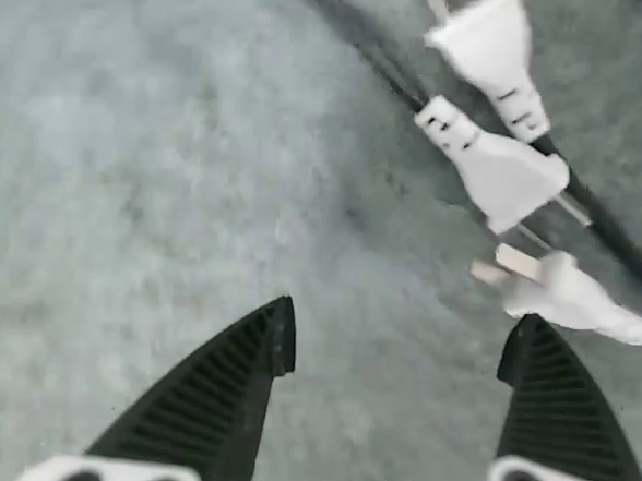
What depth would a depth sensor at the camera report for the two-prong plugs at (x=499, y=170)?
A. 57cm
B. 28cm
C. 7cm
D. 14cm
D
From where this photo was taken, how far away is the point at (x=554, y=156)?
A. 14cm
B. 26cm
A
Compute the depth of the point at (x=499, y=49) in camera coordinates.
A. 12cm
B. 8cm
A
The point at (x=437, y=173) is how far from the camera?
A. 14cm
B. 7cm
A
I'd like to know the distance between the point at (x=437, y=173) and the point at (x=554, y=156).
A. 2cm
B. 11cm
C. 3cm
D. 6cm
C
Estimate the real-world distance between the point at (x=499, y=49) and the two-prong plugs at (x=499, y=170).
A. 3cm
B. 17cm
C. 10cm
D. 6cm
A
